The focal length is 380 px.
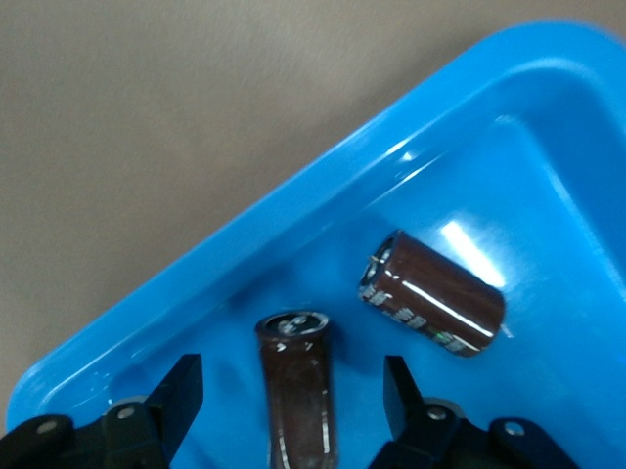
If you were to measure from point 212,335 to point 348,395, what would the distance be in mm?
65

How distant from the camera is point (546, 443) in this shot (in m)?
0.10

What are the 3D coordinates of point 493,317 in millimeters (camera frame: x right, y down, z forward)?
(62, 28, 133)

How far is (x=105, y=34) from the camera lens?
0.15 metres

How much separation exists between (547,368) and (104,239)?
197 millimetres

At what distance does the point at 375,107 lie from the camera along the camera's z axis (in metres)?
0.15

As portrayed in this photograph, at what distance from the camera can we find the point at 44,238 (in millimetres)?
165

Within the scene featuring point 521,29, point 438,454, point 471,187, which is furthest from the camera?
point 471,187

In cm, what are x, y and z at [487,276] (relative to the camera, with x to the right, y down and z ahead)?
(7.0, 1.5, 15.4)

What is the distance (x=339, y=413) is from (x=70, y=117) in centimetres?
17.0

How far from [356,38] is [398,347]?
4.95 inches

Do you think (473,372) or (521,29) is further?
(473,372)

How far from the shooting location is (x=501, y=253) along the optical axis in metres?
0.15

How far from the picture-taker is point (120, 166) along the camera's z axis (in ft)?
0.52

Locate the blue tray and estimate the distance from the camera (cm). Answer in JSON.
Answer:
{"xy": [292, 210], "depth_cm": 12.3}

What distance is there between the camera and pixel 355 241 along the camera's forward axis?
15.3cm

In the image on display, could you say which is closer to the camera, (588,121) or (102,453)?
(102,453)

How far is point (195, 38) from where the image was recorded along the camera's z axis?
5.86 inches
